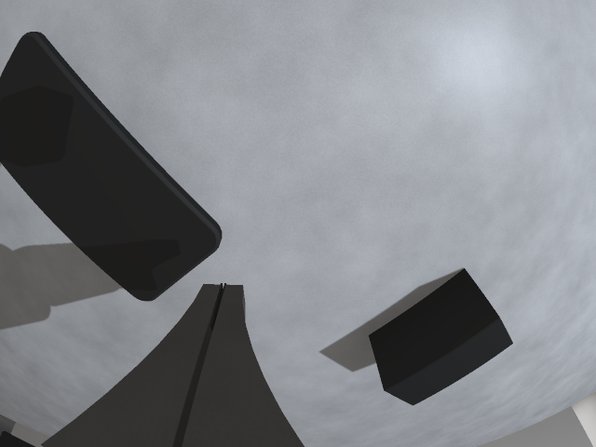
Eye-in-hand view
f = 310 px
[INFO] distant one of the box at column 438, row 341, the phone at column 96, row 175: the box
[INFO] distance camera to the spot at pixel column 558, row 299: 21.1 cm
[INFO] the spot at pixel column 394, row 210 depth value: 15.8 cm
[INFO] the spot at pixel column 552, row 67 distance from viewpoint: 11.8 cm
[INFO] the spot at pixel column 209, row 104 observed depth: 12.7 cm
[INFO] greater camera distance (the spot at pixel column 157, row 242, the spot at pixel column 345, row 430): the spot at pixel column 345, row 430
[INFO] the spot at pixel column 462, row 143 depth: 14.1 cm
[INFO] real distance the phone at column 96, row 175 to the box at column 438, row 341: 20.7 cm
